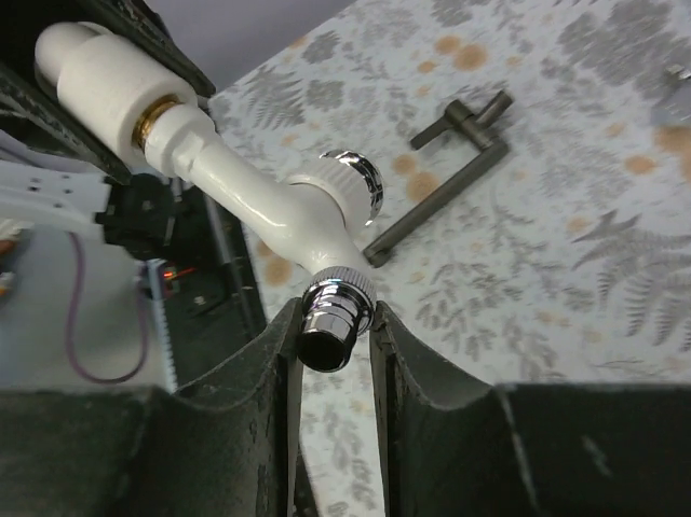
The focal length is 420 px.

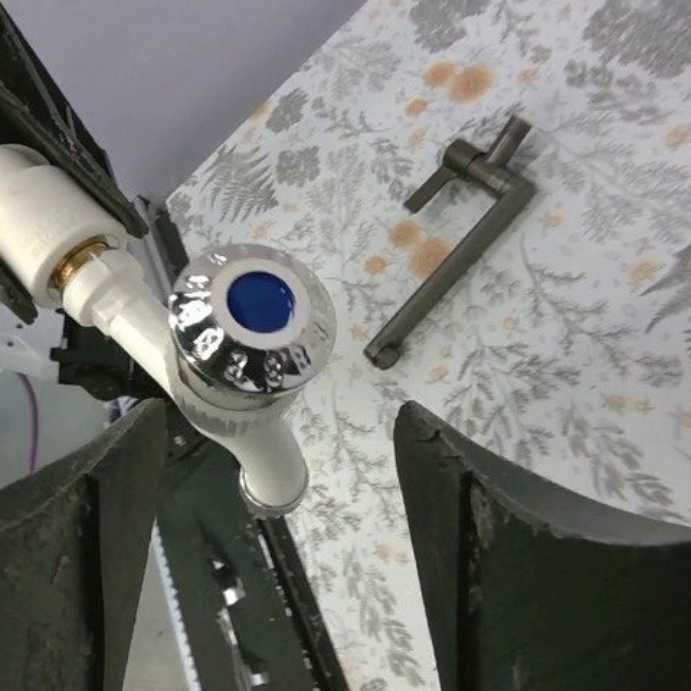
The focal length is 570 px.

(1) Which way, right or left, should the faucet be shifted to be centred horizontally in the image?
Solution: left
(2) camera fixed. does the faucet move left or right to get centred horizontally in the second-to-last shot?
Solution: right
